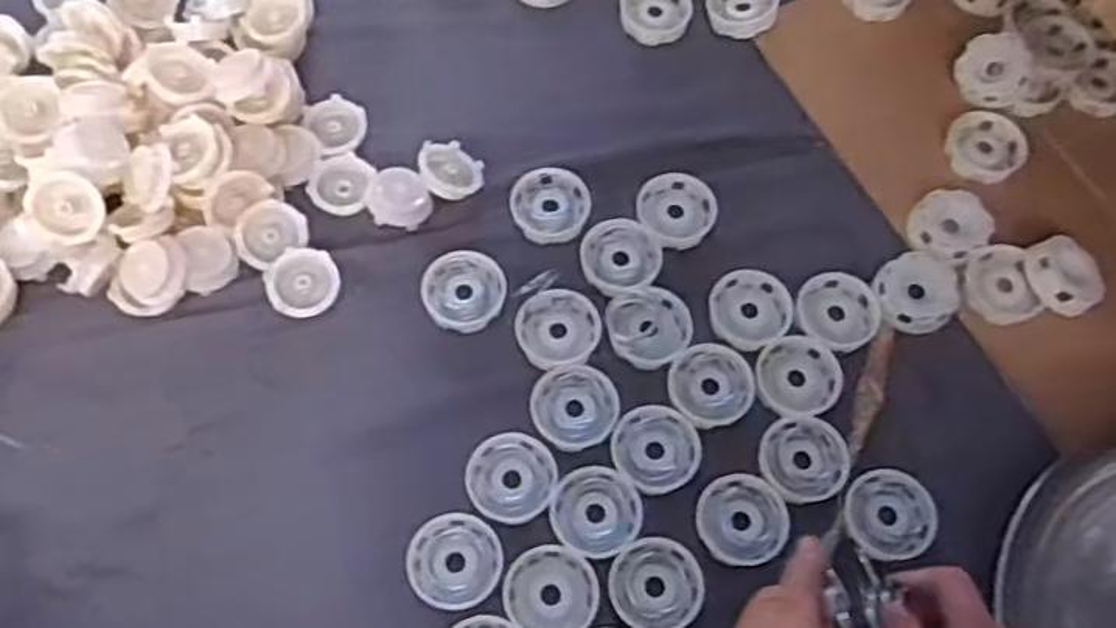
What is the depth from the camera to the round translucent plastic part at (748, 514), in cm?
65.3
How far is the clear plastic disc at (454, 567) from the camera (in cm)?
64.7
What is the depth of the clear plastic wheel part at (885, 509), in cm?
65.5
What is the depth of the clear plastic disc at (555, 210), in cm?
74.6
